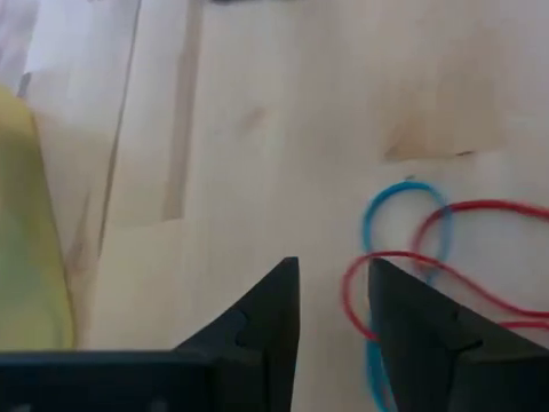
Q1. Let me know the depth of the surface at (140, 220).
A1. 18 cm

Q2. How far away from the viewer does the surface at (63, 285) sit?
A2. 18 cm

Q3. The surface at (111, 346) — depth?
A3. 16 cm

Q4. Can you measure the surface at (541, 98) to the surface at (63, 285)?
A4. 21 cm

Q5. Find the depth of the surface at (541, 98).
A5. 13 cm

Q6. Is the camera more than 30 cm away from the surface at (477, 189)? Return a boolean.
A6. false

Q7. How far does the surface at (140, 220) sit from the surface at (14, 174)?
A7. 7 cm

